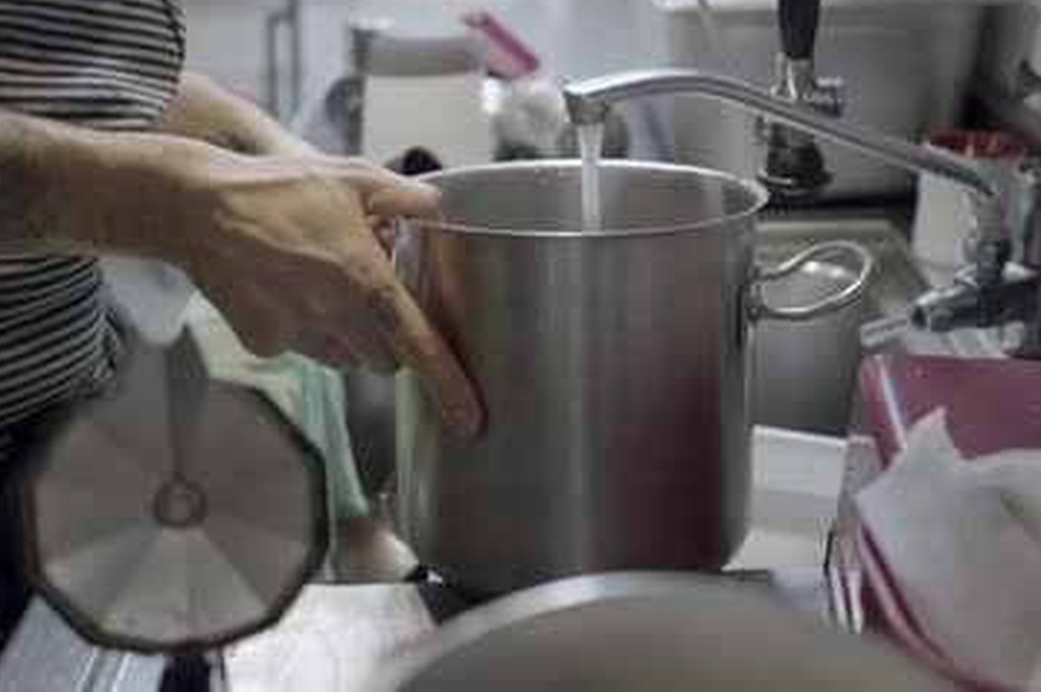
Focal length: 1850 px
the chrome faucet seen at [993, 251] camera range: 1.4m
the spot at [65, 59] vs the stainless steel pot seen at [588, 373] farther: The spot at [65, 59]
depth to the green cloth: 1.3m
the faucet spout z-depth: 1.2m
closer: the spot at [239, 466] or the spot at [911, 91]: The spot at [239, 466]
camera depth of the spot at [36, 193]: 1.1m
